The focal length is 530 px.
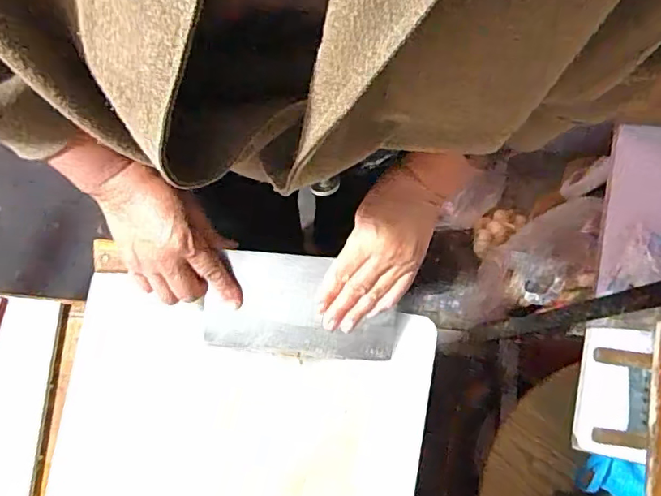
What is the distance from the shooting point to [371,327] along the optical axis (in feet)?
1.722

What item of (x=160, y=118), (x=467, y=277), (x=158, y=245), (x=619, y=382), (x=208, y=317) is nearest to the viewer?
(x=160, y=118)

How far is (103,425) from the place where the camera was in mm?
522

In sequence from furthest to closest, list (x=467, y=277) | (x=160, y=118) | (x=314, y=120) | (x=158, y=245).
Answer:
(x=467, y=277) → (x=158, y=245) → (x=314, y=120) → (x=160, y=118)

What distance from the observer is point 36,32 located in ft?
0.739

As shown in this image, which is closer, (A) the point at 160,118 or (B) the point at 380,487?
(A) the point at 160,118

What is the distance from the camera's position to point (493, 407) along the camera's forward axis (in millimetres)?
1101

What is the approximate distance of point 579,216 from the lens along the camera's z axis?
111.6 cm

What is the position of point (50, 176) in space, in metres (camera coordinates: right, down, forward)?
(-0.723, -0.179, 1.376)

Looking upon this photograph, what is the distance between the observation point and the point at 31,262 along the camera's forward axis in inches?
51.81

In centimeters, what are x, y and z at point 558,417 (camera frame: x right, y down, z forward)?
(40.5, 30.4, 93.6)

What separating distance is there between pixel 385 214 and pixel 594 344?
45.9 cm

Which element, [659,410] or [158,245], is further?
[659,410]

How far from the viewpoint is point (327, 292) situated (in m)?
0.506

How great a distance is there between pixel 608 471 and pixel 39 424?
0.812m

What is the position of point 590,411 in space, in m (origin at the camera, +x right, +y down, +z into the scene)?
(0.361, 0.228, 0.732)

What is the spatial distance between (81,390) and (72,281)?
86.8 cm

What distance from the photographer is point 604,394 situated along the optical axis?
0.735 m

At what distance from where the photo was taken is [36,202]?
1.353m

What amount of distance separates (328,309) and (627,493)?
628mm

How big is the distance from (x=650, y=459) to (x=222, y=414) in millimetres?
527

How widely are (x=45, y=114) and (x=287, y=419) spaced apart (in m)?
0.342

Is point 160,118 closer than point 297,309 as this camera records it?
Yes
